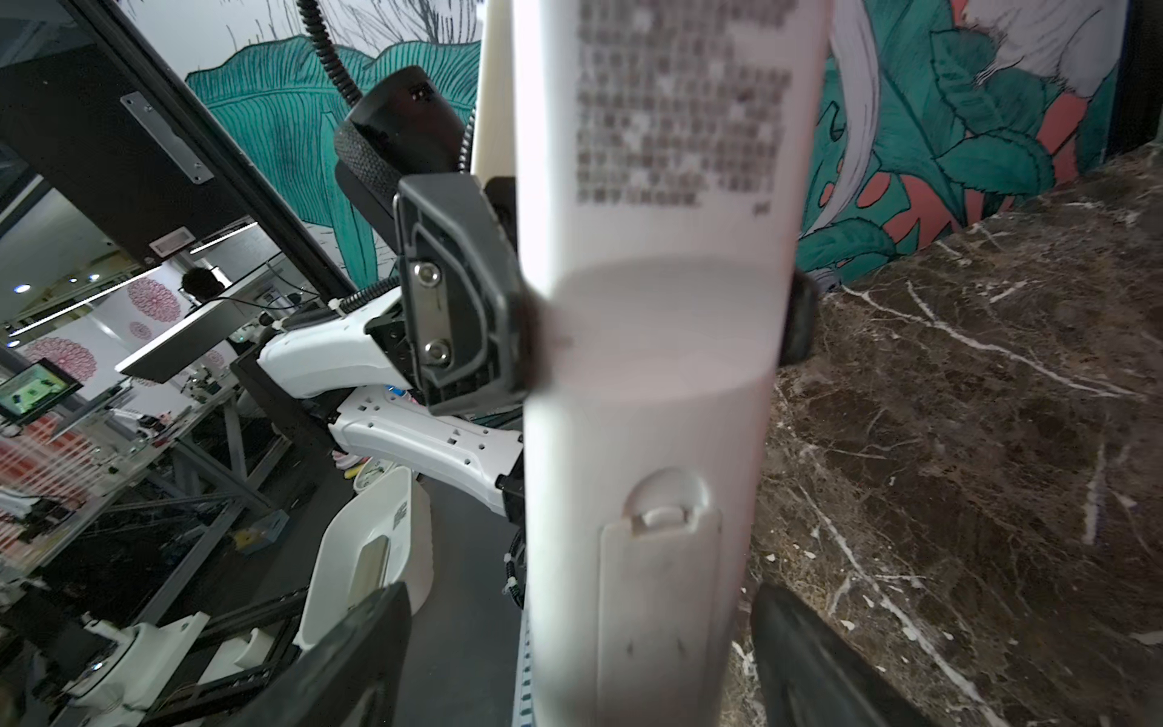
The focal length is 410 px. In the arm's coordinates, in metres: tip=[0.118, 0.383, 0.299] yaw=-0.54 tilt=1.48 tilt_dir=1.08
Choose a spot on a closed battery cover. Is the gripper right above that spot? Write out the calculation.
Closed battery cover: pixel (661, 598)
Spot straight below the gripper: (572, 609)
Gap right in the image: about 0.023 m
Gap up in the image: about -0.007 m (as if seen from straight overhead; perspective puts the point's pixel above the landing spot)
Image right, in the arm's axes = (cos(yaw), sin(yaw)) = (cos(-0.54), sin(-0.54)) = (0.858, -0.514)
Image up, in the arm's axes = (-sin(yaw), cos(yaw)) = (0.514, 0.858)
Move = gap right * image right + gap up * image up = 0.023 * (0.858, -0.514) + (-0.007) * (0.514, 0.858) = (0.016, -0.018) m
Target = tip + move = (0.118, 0.383) + (0.016, -0.018) = (0.134, 0.365) m
Length of the move = sqrt(0.016^2 + (-0.018)^2) = 0.024 m
Lined up (within 0.02 m)? 0.024 >= 0.02, so no
